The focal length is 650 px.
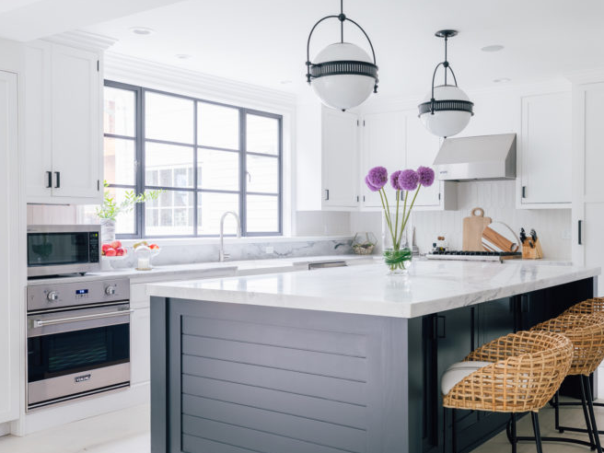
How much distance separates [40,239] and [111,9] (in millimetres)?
1457

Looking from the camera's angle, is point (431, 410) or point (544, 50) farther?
point (544, 50)

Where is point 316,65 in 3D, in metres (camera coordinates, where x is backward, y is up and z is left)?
(-3.05, 0.75, -0.07)

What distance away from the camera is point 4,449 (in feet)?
11.5

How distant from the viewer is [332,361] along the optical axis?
8.32 feet

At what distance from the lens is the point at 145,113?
5401 mm

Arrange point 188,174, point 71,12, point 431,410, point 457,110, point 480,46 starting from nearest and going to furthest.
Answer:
point 431,410 → point 71,12 → point 457,110 → point 480,46 → point 188,174

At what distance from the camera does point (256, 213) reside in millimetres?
6431

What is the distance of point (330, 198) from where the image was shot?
6659 millimetres

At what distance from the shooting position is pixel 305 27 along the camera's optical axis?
4259 mm

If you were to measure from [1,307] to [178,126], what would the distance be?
8.04 feet

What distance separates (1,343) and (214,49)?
2.51 meters

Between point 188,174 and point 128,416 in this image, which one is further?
point 188,174

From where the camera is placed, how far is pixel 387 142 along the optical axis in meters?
6.86

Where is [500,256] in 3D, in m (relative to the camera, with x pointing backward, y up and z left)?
(-6.08, -0.28, -1.88)

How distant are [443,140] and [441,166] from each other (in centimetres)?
31

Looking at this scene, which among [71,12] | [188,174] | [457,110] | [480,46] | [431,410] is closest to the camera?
[431,410]

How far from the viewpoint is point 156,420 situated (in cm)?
313

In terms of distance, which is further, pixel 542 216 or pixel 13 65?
pixel 542 216

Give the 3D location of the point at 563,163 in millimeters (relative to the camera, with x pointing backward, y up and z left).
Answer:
(-5752, 565, -2341)

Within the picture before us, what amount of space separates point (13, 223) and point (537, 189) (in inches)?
172

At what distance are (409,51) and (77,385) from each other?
3.27m

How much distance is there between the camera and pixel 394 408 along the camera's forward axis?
2338mm
